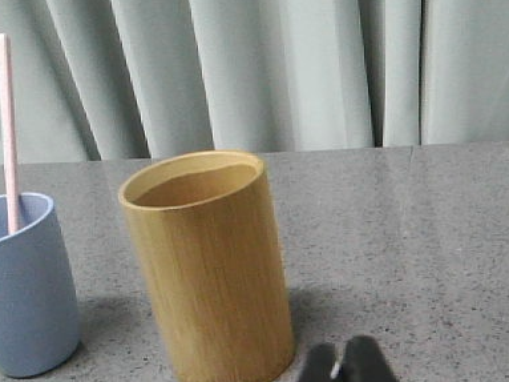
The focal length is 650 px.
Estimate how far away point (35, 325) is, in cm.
41.2
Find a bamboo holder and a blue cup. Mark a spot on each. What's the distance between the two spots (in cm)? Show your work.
Bamboo holder: pixel (200, 216), depth ≈ 33.5 cm
Blue cup: pixel (7, 285), depth ≈ 39.1 cm
Difference across the image ≈ 13.2 cm
Depth difference = 39.1 - 33.5 = 5.6 cm
Distance = sqrt(difference across the image^2 + depth difference^2) = sqrt(13.2^2 + 5.6^2) = 14.3 cm
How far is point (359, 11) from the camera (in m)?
0.694
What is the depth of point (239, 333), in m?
0.371
